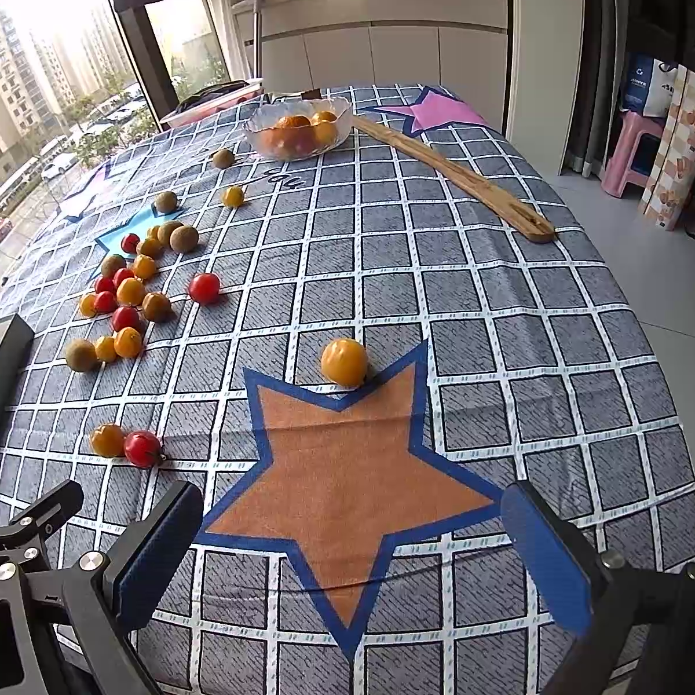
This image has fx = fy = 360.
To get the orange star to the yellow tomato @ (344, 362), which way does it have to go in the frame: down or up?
up

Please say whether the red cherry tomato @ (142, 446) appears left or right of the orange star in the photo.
left

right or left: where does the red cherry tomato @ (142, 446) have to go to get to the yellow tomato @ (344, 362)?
right

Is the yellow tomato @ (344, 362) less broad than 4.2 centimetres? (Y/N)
Y

